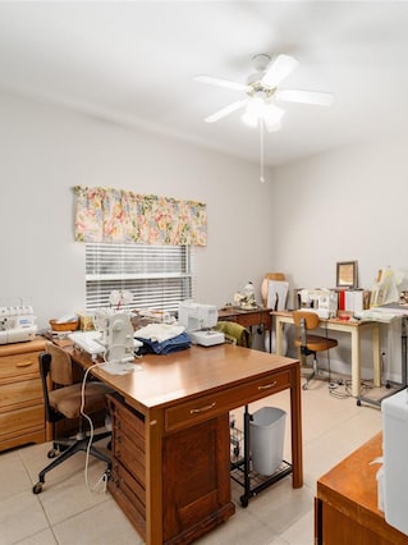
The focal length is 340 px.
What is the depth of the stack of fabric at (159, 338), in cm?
237.9
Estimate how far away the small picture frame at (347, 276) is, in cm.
423.4
